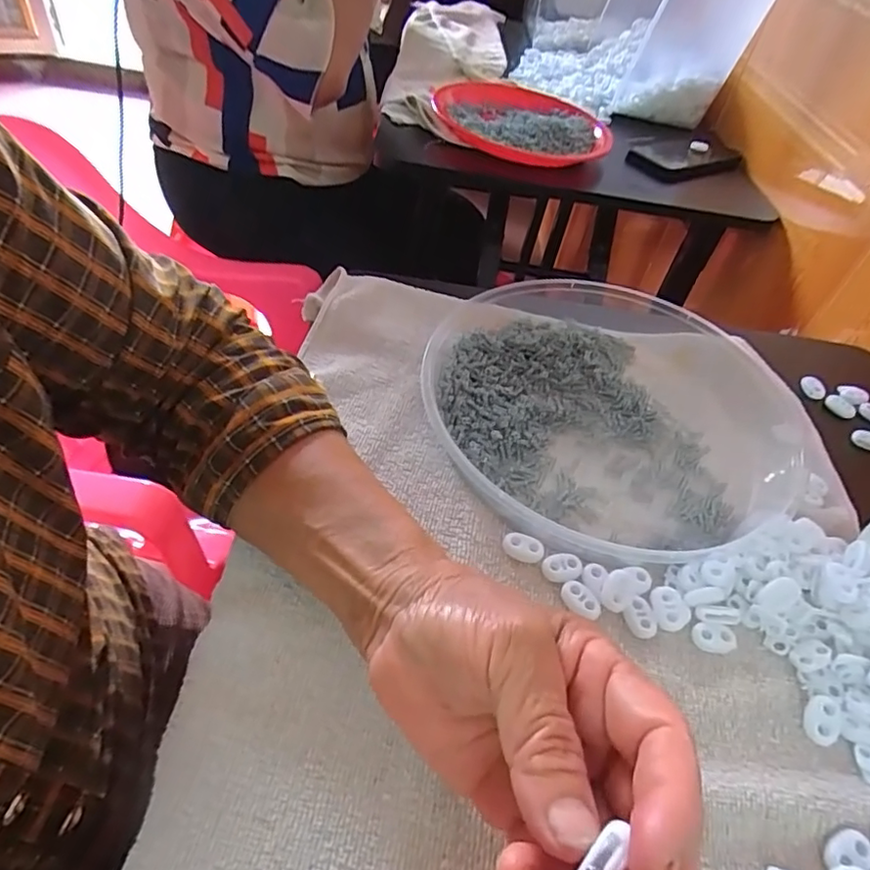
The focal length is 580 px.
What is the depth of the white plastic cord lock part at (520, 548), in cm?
31.1
